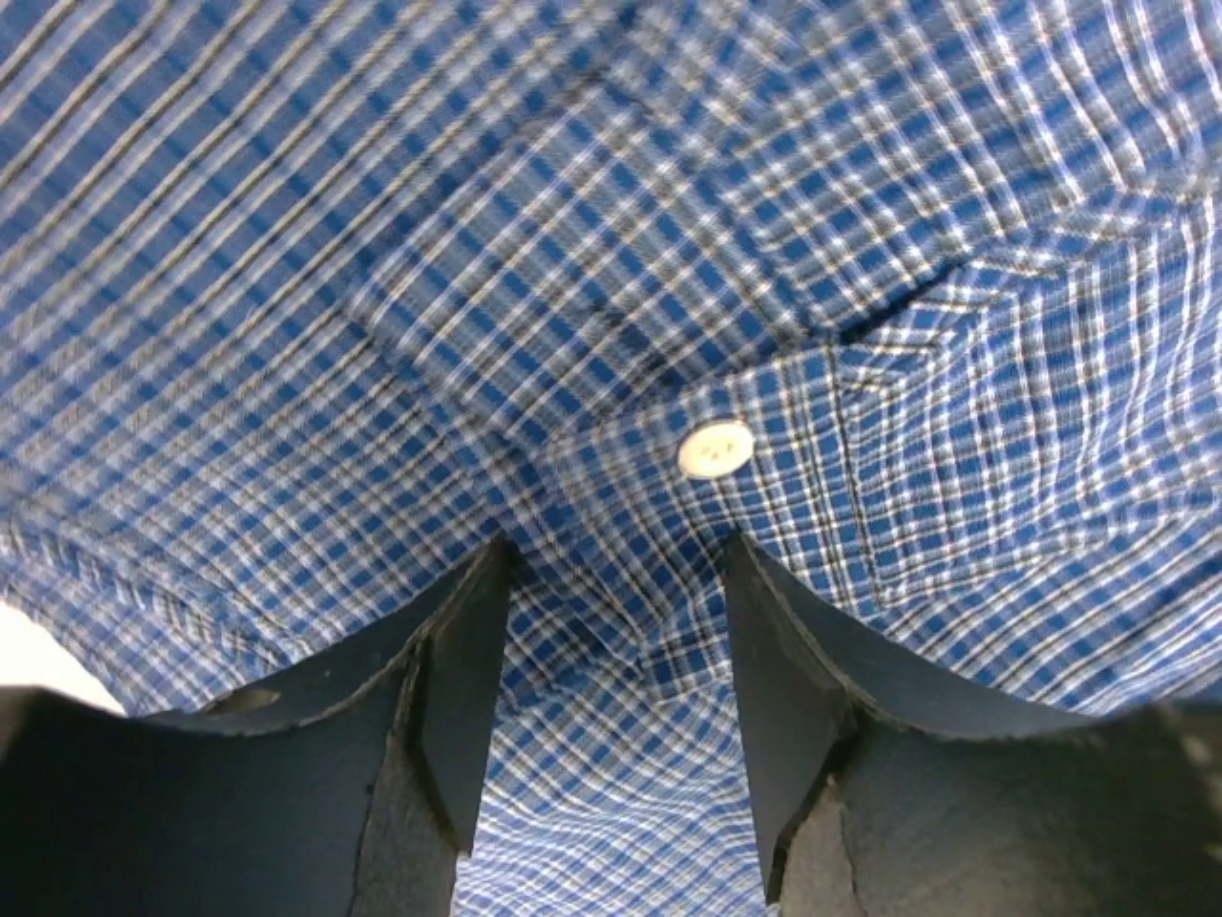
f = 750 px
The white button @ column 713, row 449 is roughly 0.6 in across.
